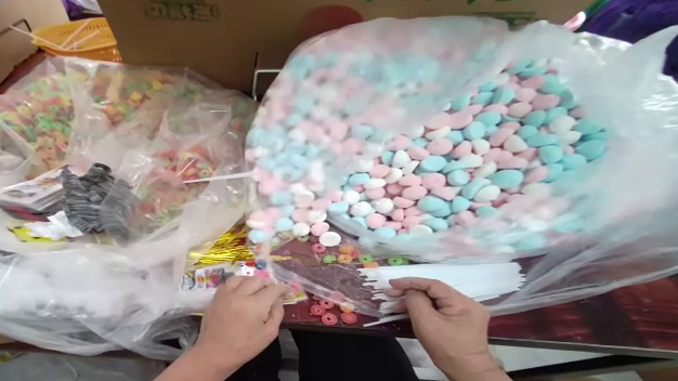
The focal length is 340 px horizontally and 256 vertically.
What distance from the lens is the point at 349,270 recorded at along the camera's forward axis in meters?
0.428

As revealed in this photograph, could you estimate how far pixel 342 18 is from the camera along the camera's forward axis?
0.626m

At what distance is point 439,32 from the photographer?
0.550 meters

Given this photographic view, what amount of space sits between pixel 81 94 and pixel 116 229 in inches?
12.61

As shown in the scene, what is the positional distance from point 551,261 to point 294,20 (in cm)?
55.3

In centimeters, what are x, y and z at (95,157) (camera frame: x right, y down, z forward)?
(-35.9, -7.7, 45.9)

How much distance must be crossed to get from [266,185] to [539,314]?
1.238 ft

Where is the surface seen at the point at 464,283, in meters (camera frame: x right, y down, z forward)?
(0.143, 0.149, 0.442)

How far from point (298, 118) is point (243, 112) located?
16.2 centimetres

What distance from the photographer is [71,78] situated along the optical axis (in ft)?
1.590

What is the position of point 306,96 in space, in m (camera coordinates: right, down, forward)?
(-0.051, -0.160, 0.512)

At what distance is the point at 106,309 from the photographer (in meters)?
0.283

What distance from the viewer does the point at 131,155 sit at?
381 millimetres

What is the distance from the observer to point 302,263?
42.3 centimetres

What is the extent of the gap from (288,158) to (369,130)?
102 mm

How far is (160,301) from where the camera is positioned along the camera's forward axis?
294mm

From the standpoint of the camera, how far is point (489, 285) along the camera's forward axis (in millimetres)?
448

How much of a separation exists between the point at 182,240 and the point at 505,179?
36.9cm
